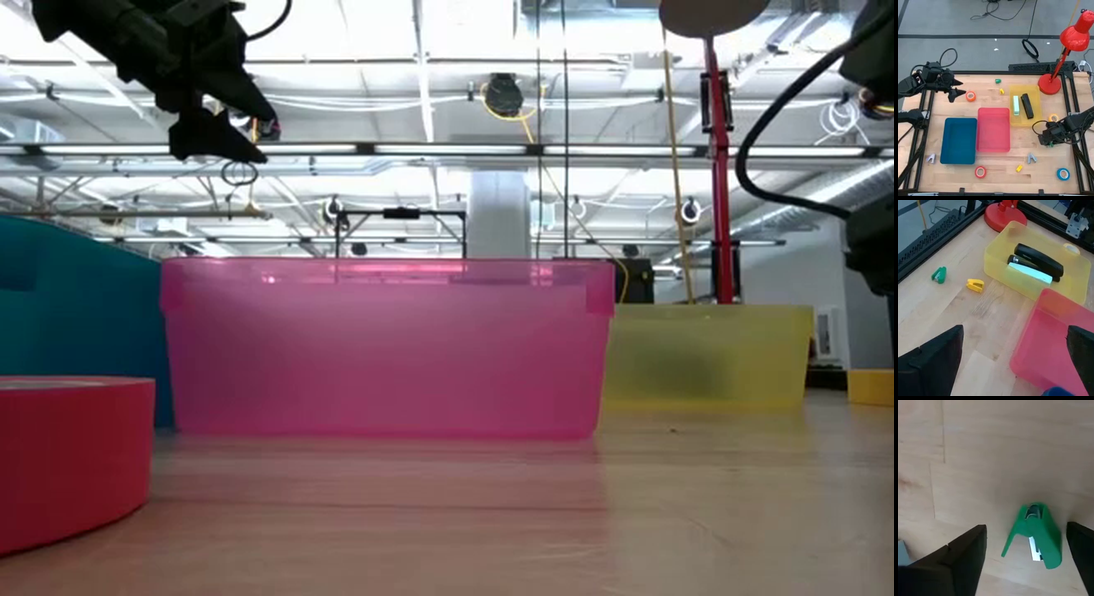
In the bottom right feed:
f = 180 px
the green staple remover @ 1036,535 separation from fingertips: 1.4 centimetres
